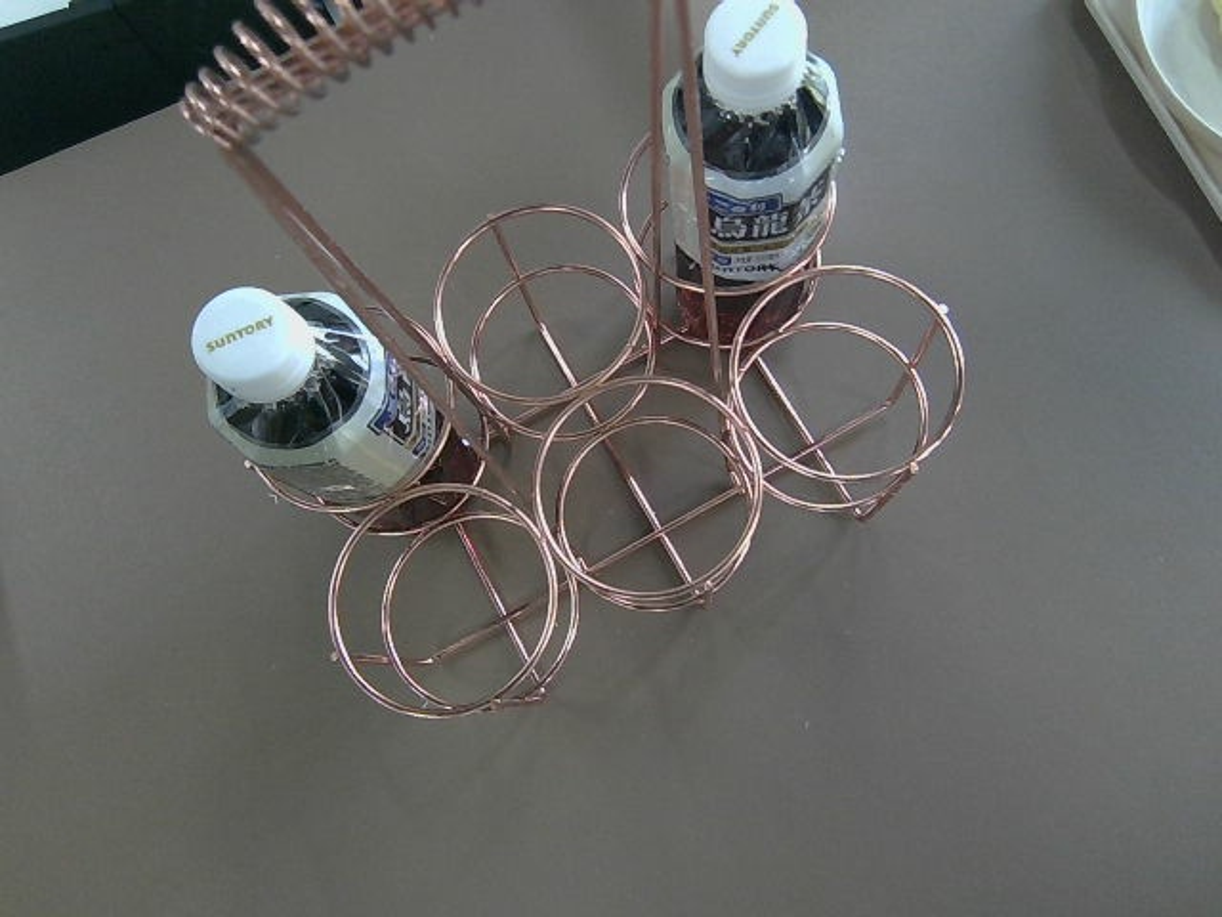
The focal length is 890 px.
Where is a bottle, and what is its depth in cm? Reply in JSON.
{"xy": [308, 396], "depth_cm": 27.5}
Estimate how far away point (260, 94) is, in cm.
14.6
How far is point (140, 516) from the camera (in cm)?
47.5
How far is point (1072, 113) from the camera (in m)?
0.474
